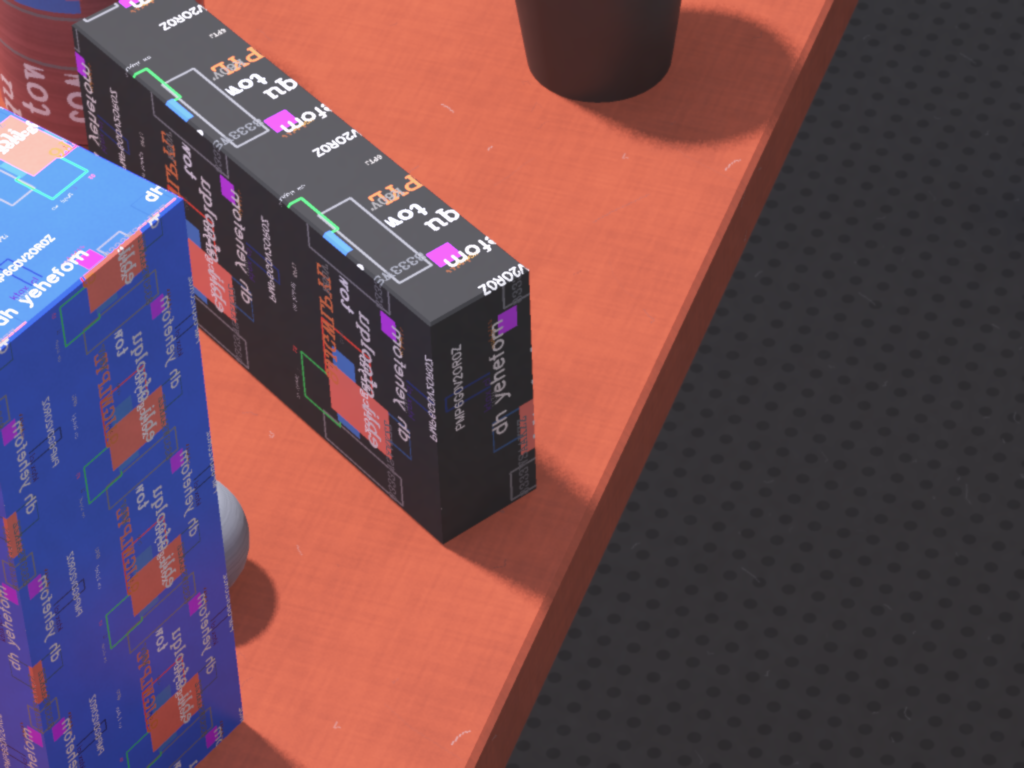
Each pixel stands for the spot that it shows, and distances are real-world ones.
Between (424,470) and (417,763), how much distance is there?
9.3 centimetres

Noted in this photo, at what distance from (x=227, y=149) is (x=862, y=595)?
3.575ft

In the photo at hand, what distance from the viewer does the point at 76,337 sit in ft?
3.069

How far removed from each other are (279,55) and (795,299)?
1.072m

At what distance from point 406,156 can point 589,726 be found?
2.893 feet

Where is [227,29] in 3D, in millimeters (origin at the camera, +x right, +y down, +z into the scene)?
(-87, -108, 1167)

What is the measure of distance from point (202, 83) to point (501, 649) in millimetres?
194

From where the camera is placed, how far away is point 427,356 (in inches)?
42.54

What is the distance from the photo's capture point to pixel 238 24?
51.65 inches

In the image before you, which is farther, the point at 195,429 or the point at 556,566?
the point at 556,566

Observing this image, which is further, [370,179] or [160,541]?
[370,179]

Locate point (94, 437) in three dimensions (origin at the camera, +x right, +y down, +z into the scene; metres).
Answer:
(-0.105, 0.013, 0.960)

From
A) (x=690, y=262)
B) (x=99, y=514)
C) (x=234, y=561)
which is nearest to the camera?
(x=99, y=514)

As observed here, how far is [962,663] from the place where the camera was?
6.967ft

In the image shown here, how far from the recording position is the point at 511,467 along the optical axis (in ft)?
3.717

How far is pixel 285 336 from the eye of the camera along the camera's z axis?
115.2 centimetres

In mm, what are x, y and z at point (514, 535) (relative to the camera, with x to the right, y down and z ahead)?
(1, 45, 1135)

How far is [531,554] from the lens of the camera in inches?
44.45

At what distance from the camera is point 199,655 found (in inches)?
41.30

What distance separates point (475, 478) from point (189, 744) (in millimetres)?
122

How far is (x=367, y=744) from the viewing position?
42.44 inches

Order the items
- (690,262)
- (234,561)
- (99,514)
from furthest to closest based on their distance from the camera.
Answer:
(690,262) → (234,561) → (99,514)

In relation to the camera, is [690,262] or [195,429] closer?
[195,429]
